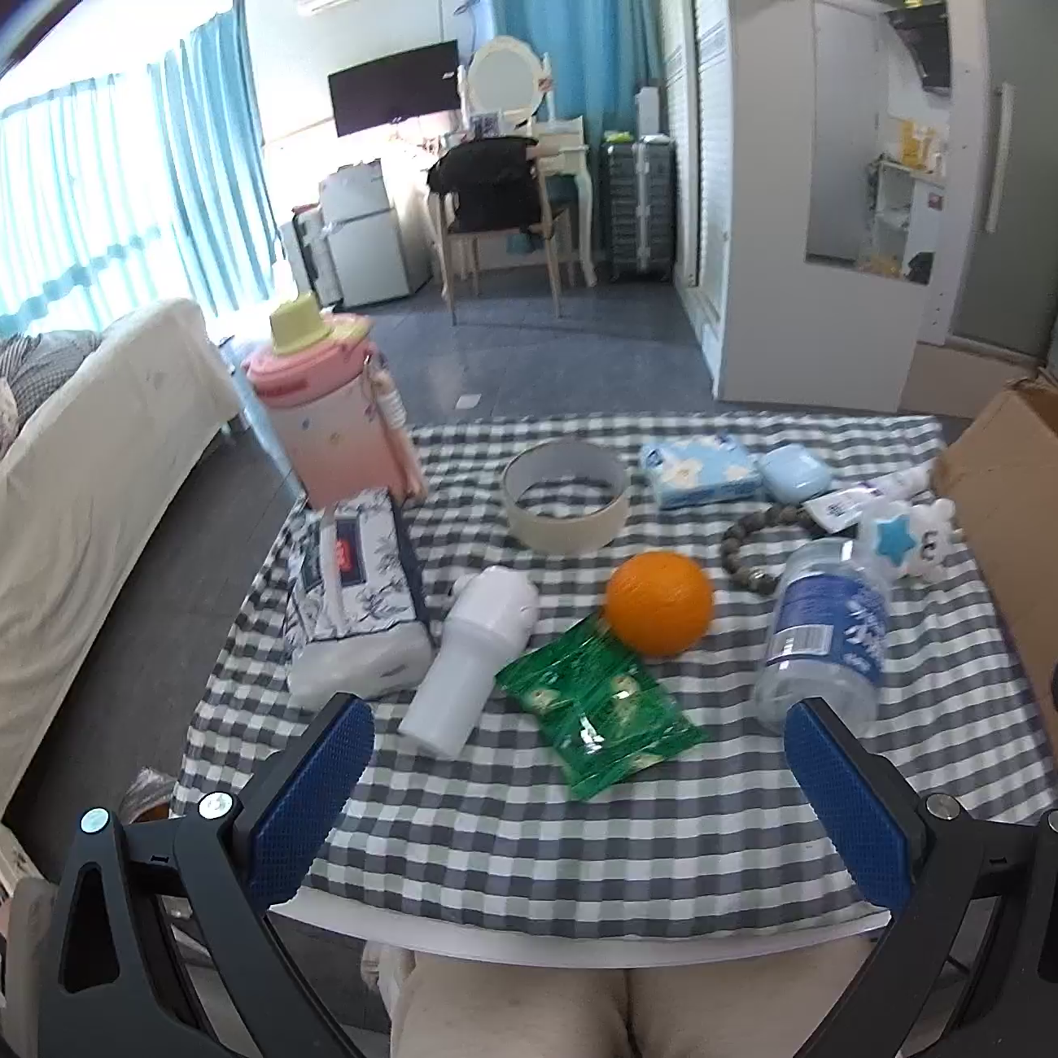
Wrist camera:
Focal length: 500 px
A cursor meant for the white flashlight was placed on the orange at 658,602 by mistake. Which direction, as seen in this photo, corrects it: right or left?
Left
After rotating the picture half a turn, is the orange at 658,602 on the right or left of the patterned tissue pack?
Left
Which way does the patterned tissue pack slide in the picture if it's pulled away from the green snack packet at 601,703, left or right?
Left
